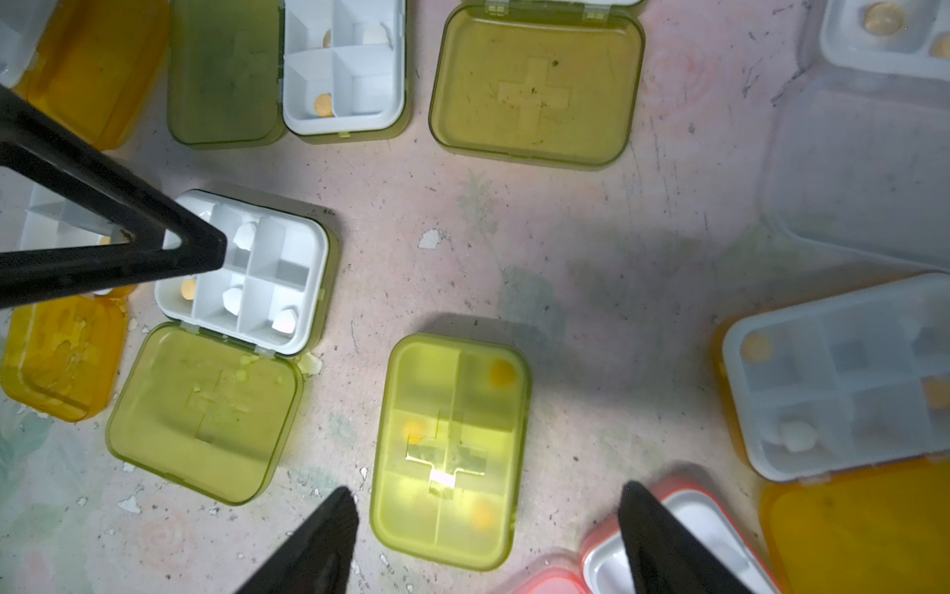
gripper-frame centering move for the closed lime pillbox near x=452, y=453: 12 mm left / 38 mm down
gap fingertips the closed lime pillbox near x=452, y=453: 61 mm
